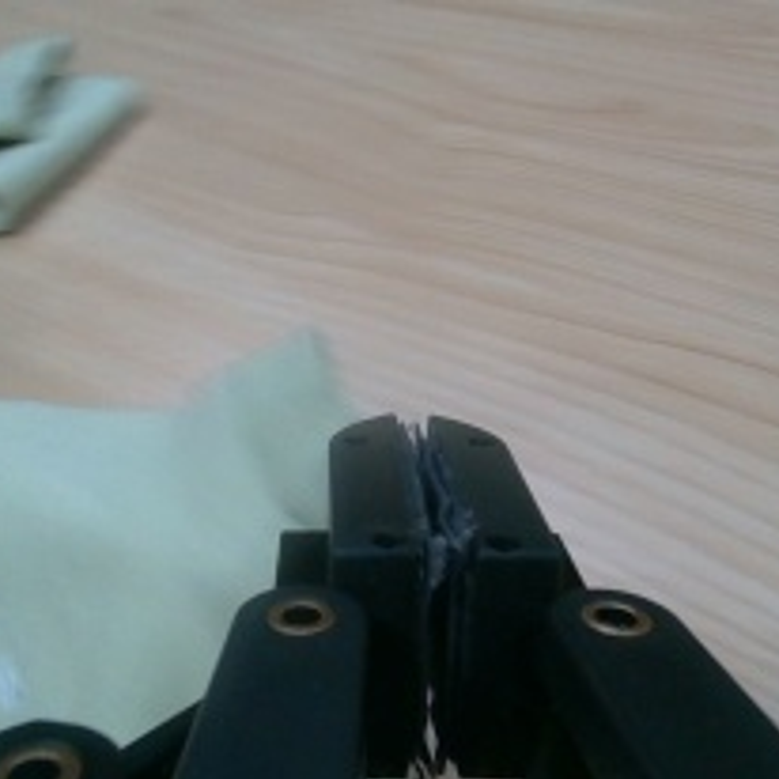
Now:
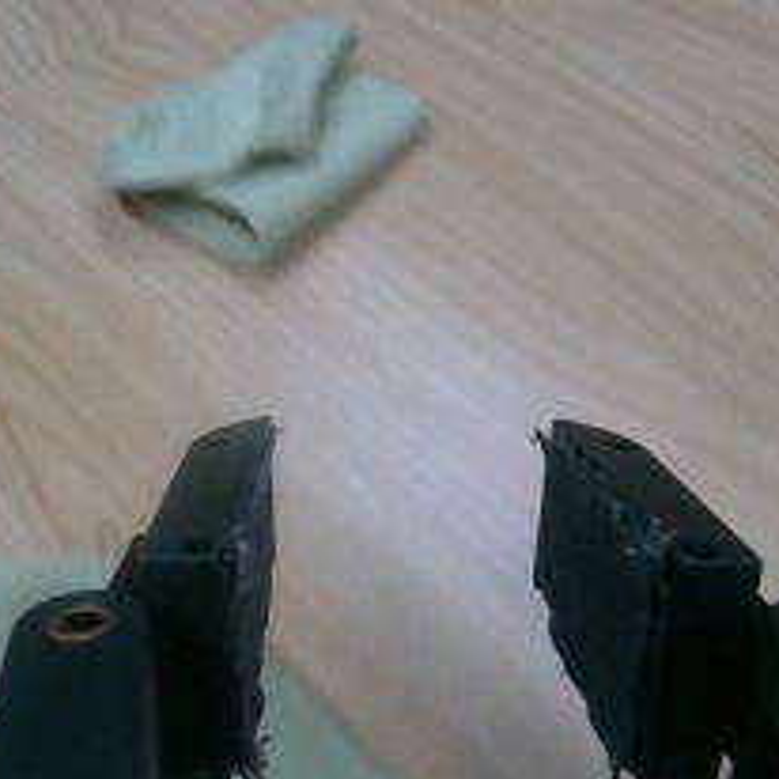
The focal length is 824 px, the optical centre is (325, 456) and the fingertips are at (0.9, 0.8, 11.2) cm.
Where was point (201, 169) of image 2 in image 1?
out of view
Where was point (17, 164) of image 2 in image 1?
out of view
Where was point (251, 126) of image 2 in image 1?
out of view
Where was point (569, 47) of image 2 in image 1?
[256, 30]
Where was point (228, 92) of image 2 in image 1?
out of view
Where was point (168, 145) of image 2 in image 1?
out of view
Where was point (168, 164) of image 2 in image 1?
out of view
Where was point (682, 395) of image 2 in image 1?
[355, 237]
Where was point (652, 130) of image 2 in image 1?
[324, 71]
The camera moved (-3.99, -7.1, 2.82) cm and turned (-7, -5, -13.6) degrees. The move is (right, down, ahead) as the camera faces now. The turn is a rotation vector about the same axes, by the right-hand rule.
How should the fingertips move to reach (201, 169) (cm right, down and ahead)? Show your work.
In image 1: out of view, so can't triangulate
Depth ≈ 22.7 cm
Right of the camera = (x − centre x) × depth / focal length = (201 − 325) × 22.7 / 824 = -3.4 cm
Down from the camera = (y − centre y) × depth / focal length = (169 − 456) × 22.7 / 824 = -7.9 cm
Offset = (right, down, depth) − fingertips = (-3.4, -7.9, 22.7) − (0.9, 0.8, 11.2) = (-4.3, -8.7, 11.5) cm
Would closing now pinch that exact spot? no
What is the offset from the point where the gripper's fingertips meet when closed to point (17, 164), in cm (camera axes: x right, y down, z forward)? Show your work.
In image 1: out of view, so can't triangulate
Depth ≈ 26.9 cm
Right of the camera ≈ -10.2 cm
Down from the camera ≈ -9.6 cm
Offset = (right, down, depth) − fingertips = (-10.2, -9.6, 26.9) − (0.9, 0.8, 11.2) = (-11.1, -10.4, 15.7) cm
Would closing now pinch that exact spot? no
